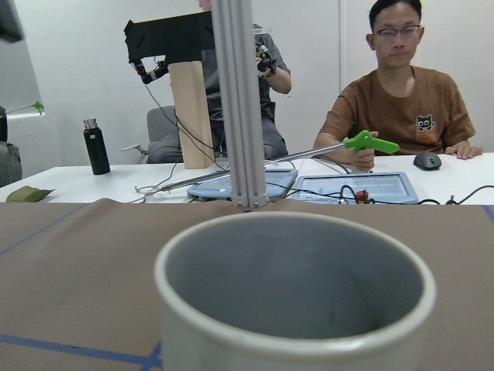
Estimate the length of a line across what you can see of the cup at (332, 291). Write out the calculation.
Actual span ≈ 8.3 cm
Endpoints: (159, 291), (434, 291)
Span in pixels = 434 - 159 = 275 px
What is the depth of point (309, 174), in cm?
114.1
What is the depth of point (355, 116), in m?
1.427
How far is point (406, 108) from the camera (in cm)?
138.2
